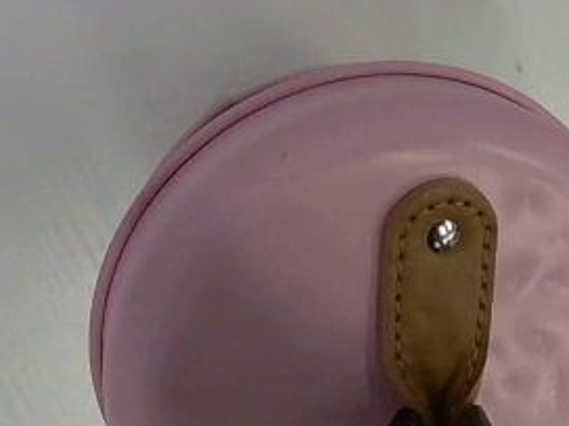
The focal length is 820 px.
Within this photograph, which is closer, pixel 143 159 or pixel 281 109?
pixel 281 109

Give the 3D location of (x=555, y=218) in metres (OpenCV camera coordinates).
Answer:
(0.048, 0.001, 0.142)

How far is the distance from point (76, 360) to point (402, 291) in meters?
0.20

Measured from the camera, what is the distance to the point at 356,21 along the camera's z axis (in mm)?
302

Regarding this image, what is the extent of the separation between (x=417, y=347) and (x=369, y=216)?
25 mm

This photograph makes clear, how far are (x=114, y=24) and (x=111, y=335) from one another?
173 mm

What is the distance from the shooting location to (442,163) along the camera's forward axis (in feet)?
0.46

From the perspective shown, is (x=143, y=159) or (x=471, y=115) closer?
(x=471, y=115)

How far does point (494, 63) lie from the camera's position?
0.31m

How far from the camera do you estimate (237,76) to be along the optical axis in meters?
0.30

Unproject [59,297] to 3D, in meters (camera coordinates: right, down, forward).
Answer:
(-0.078, 0.031, 0.309)

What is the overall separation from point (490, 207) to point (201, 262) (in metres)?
0.05

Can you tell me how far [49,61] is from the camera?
300 mm

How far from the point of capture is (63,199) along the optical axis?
1.001 feet

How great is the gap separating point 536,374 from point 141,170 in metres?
0.19

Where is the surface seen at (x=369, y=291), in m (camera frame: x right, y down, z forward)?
(0.015, 0.014, 0.144)

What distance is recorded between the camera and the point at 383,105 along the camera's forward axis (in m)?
0.14

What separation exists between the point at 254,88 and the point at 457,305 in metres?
0.18

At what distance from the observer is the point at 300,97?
0.14 metres

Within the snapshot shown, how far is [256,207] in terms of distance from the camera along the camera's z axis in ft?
0.47
